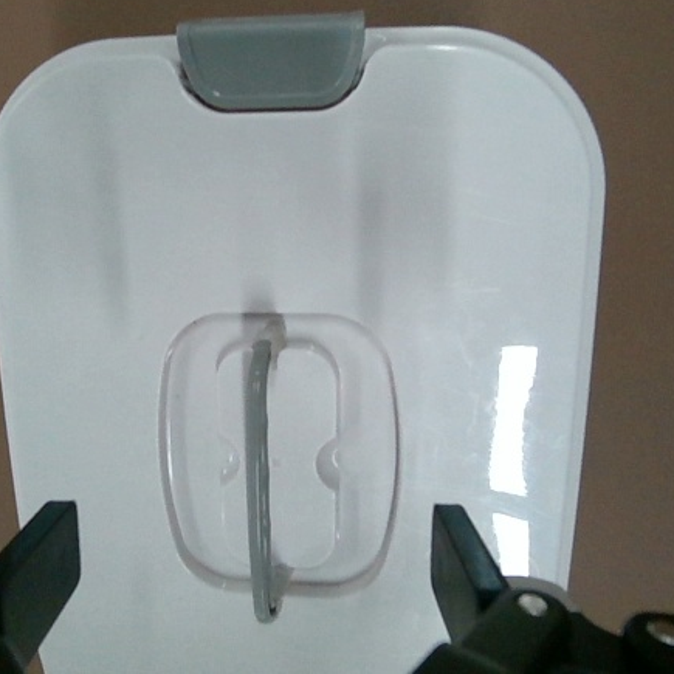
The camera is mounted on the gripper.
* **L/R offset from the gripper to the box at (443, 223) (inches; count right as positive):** 2.5
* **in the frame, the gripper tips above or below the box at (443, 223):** below
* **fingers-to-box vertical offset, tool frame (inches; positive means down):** -3.5
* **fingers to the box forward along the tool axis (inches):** 2.3
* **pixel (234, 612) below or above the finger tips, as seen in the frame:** below
